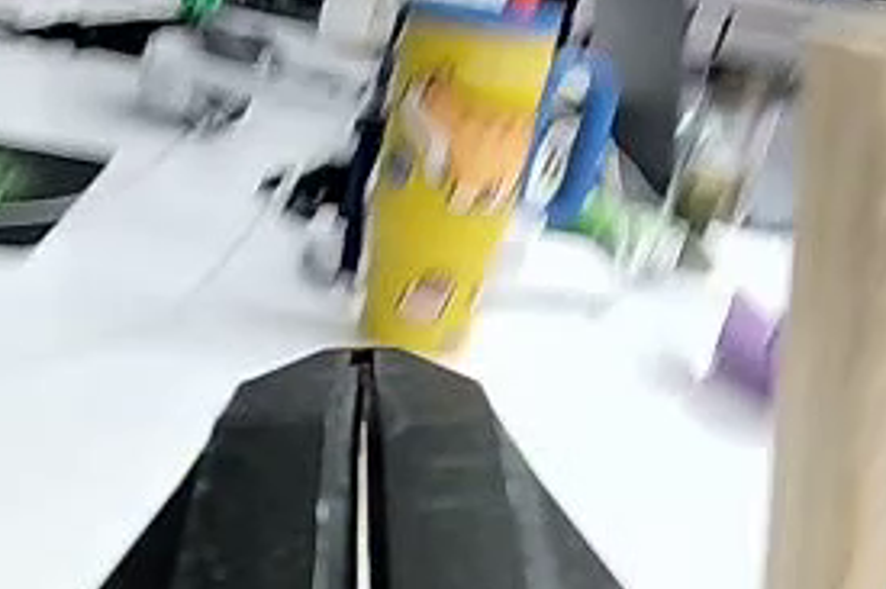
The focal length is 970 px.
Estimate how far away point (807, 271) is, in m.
0.232
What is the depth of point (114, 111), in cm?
99.6
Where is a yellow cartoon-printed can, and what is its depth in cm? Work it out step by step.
Position in the image: (468, 65)
Edge pixels: (382, 160), (521, 188)
Span in the image = sqrt((521 - 382)**2 + (188 - 160)**2) = 142 px
Physical span ~ 7.7 cm
Depth = focal length * physical span / span in the image = 970 * 7.7 / 142 = 52.6 cm
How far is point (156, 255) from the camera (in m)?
0.636
